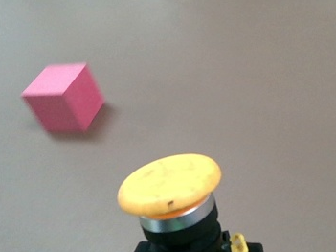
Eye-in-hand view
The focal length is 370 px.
Judging by the image, how wide do you think the cap located at (171, 186) is? -> 3.7 cm
